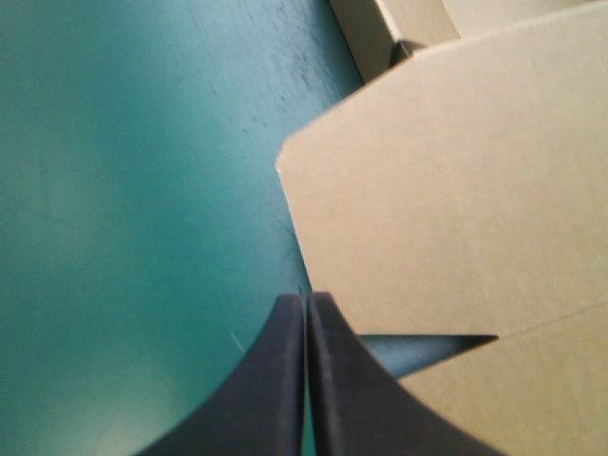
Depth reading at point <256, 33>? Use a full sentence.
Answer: The camera's distance to point <256, 33> comes out to 42.8 cm.
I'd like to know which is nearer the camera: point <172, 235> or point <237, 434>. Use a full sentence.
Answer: Between point <172, 235> and point <237, 434>, the one that comes first in depth is point <237, 434>.
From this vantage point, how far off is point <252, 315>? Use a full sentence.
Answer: The distance from the camera to point <252, 315> is 34.1 cm.
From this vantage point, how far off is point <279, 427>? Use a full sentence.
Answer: From the viewpoint of this photo, point <279, 427> is 6.4 cm away.
